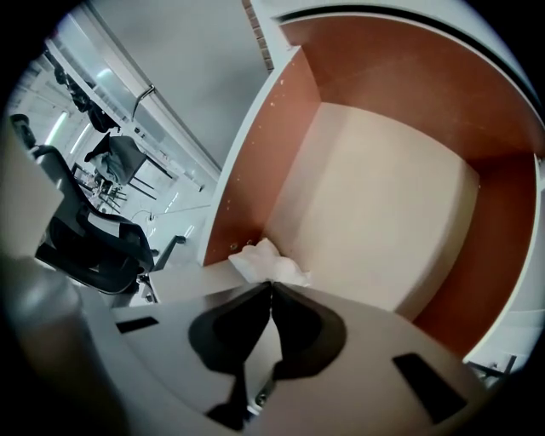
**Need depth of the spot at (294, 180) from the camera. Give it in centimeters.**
About 17.4 centimeters

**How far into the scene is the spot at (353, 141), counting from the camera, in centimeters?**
About 13.9 centimeters

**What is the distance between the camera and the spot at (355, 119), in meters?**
About 0.136 meters

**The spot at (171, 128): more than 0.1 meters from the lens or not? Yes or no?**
Yes

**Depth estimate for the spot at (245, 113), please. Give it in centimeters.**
About 47.9 centimeters

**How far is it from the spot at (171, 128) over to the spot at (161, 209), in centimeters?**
About 148.5 centimeters

